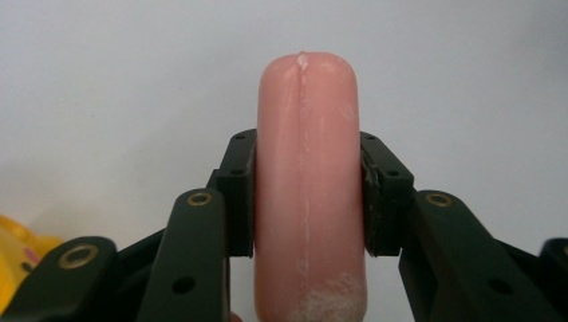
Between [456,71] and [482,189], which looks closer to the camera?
[482,189]

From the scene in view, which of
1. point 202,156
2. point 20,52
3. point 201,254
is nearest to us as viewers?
point 201,254

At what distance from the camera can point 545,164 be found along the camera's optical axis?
20.2 cm

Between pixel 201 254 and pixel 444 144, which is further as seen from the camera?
pixel 444 144

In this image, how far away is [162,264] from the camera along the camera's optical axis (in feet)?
0.180

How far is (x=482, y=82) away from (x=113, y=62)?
285mm

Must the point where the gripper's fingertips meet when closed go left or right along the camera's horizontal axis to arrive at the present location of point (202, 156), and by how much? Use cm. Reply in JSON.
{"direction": "left", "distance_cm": 6.0}

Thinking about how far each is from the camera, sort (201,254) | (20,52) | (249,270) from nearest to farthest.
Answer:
(201,254)
(249,270)
(20,52)

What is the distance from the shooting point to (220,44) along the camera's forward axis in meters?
0.229

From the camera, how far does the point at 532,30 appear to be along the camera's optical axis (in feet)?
0.783

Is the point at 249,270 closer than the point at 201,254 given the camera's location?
No

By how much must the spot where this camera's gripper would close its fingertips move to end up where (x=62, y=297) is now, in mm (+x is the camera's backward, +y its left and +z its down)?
(59, 42, 28)

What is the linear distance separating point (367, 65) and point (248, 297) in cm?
18.5

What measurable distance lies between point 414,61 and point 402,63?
0.010 metres

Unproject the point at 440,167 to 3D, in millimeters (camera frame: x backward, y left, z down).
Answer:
(-200, -108, 4)

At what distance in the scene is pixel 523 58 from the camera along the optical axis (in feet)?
0.753

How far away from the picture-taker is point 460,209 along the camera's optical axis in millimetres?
69

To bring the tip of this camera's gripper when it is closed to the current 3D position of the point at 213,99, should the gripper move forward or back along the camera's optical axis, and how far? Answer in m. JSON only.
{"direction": "forward", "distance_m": 0.106}

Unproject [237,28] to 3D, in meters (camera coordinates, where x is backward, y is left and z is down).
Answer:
(-0.235, 0.038, -0.107)

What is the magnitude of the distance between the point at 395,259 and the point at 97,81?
0.804 ft

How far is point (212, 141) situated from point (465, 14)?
0.234 m

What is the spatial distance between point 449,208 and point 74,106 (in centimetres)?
24.2

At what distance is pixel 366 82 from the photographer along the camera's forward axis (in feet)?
0.723

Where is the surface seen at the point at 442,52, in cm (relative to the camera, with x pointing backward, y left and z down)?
(-22.9, -12.6, -8.6)

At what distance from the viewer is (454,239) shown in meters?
0.060

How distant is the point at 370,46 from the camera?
0.758 feet

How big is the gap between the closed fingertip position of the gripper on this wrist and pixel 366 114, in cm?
12.1
